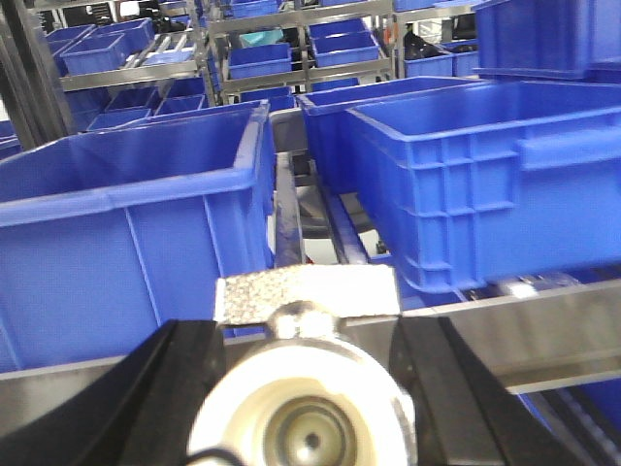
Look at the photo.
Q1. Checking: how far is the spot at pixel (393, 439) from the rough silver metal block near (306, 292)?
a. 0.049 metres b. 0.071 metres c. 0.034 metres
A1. c

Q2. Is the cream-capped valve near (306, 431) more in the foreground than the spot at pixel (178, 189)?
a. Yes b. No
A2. a

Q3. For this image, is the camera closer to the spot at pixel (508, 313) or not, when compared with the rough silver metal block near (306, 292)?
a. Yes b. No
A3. b

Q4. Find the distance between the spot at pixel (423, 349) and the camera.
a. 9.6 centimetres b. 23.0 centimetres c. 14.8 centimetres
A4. a

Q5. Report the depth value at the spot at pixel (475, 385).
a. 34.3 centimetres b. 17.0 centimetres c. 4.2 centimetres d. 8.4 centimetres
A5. d

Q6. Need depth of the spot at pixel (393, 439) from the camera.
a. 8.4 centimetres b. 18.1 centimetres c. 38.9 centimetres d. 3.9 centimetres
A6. a

